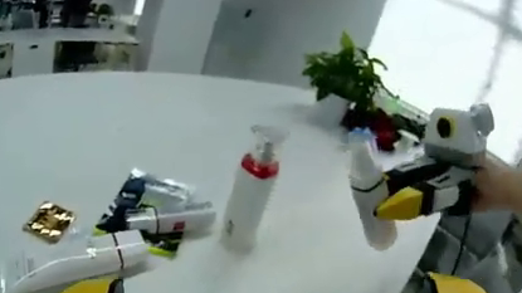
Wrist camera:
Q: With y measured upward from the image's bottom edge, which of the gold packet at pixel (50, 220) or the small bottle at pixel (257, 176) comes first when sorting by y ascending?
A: the gold packet
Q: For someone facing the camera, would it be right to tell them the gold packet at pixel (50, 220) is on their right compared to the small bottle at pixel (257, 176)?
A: yes
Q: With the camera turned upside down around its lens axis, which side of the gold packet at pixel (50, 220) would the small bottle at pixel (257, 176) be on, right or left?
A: left
